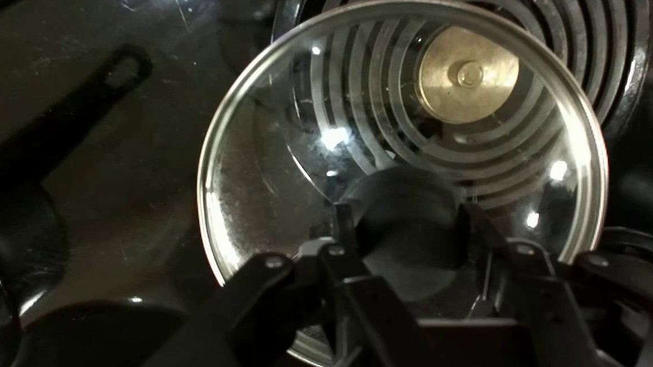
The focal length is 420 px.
what is distance of the coil burner at <586, 37> to the camera
Options: 47 centimeters | 25 centimeters
-> 25 centimeters
camera to the lid at <273, 156> distance pls
Options: 15 centimeters | 28 centimeters
-> 28 centimeters
Need depth of the surface at <379, 306> from the camera.
Options: 19 centimeters | 9 centimeters
-> 9 centimeters
